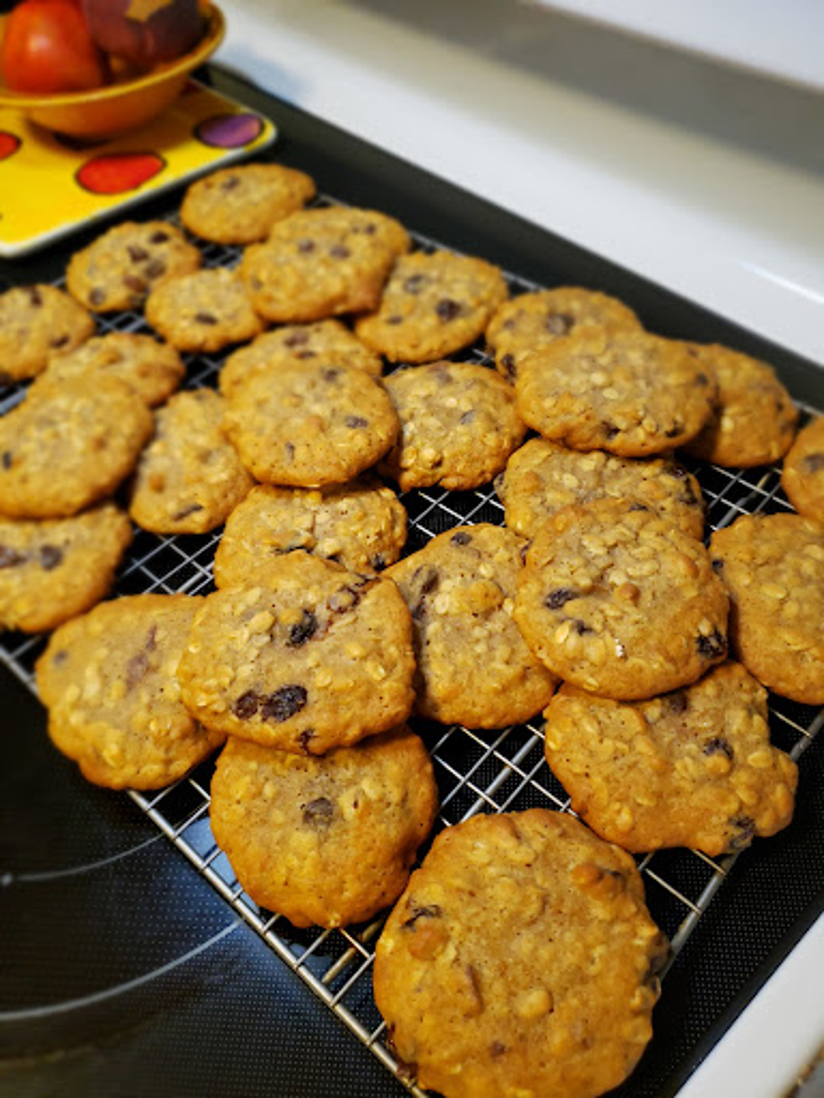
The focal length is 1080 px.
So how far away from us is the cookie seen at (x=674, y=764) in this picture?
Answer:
That's 321 millimeters.
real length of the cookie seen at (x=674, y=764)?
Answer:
close to 75 millimeters
